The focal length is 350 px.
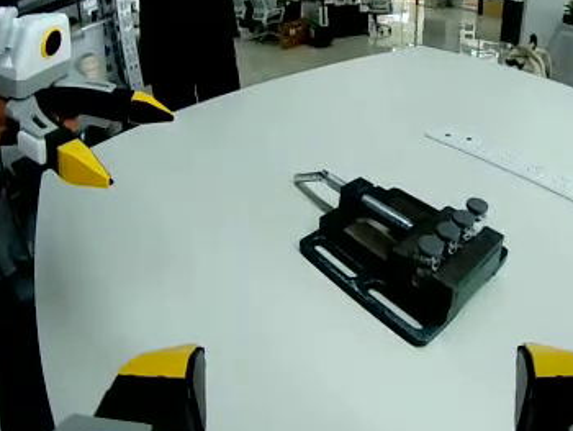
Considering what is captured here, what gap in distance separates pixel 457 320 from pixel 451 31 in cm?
511.6

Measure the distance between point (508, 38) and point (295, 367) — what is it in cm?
586.8

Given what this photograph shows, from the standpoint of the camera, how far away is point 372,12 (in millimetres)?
4368

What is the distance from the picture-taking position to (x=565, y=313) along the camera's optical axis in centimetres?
21.3

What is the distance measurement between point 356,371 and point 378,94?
22.35 inches

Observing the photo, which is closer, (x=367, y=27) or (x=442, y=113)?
(x=442, y=113)

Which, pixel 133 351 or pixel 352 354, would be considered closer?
pixel 352 354

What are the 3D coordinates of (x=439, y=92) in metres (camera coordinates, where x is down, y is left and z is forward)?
(-0.258, -0.315, 0.639)

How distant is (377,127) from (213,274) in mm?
356

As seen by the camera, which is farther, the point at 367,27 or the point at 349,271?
the point at 367,27

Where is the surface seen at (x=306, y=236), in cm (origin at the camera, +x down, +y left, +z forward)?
(2.1, -2.0, 33.5)

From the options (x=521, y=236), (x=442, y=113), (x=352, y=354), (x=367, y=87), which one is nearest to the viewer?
(x=352, y=354)

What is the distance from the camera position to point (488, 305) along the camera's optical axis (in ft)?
0.80

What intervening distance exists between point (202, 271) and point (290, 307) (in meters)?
0.10

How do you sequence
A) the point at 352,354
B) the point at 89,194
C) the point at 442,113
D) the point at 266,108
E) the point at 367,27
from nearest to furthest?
the point at 352,354, the point at 89,194, the point at 442,113, the point at 266,108, the point at 367,27

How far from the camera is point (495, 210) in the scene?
333 mm

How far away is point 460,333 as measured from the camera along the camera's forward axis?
0.23m

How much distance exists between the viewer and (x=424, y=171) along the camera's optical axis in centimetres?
41.2

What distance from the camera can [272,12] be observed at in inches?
170.14

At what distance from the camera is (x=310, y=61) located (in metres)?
3.66

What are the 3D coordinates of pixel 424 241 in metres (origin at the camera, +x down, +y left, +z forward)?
(0.020, -0.097, 0.229)

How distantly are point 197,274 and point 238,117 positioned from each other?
379mm

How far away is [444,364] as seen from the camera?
214mm
